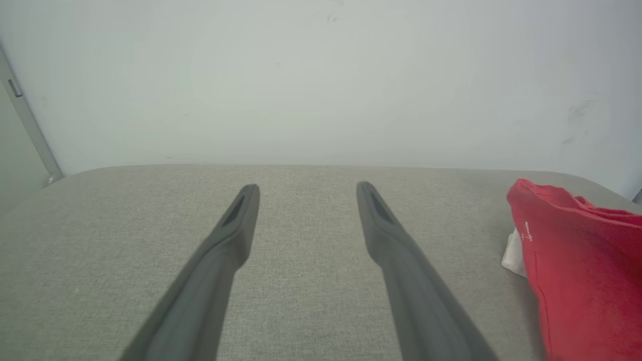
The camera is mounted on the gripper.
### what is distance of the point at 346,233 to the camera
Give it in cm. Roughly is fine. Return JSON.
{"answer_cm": 30}

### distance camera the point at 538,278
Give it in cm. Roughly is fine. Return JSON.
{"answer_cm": 23}

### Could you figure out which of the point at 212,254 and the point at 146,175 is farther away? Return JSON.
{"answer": "point at 146,175"}

